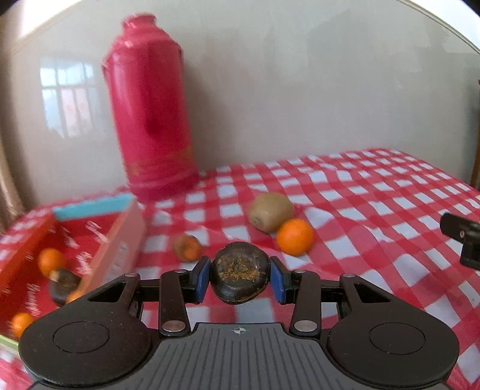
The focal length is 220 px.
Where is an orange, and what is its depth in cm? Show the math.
Position in the image: (295, 237)
Opposite edges: (277, 229), (312, 244)
Size in pixels = √((312 - 277)² + (244 - 229)²) = 38 px
Real size ≈ 4.0 cm
Distance = focal length · real size / size in pixels = 220 · 4.0 / 38 = 23.2 cm
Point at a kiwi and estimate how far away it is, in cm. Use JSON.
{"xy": [271, 211], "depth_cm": 25.5}
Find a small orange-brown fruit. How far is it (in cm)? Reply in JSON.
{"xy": [187, 247], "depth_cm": 23.0}
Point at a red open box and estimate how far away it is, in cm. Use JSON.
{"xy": [99, 237], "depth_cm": 29.4}
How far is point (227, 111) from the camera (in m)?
0.48
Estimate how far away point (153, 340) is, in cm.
5.5
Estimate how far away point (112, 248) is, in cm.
19.1
